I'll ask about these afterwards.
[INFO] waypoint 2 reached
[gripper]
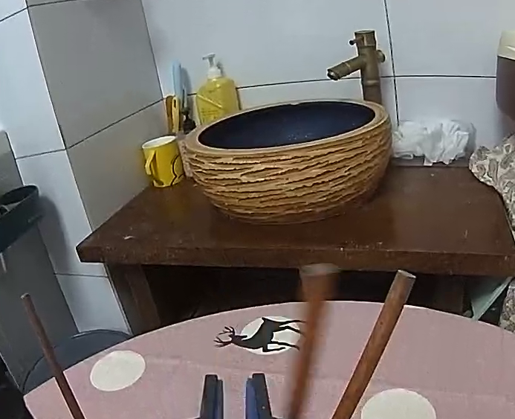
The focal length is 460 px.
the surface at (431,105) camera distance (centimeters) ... 98.6
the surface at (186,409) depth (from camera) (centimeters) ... 43.0
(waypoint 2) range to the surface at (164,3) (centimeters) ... 106.6
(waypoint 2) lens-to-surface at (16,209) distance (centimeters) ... 78.6
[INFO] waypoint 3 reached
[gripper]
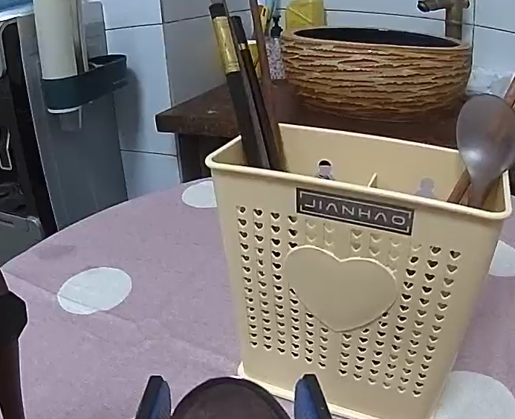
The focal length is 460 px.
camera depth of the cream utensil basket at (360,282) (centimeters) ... 20.9
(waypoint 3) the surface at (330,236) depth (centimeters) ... 20.6
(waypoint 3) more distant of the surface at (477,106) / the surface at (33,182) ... surface at (33,182)
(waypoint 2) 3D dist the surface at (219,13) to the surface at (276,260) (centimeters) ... 65.8
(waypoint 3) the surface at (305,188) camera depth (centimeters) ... 20.0
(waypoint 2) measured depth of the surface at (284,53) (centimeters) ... 104.1
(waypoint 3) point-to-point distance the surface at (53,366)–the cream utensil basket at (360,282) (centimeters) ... 23.5
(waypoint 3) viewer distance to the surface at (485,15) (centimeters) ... 94.3
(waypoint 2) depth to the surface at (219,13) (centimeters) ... 104.2
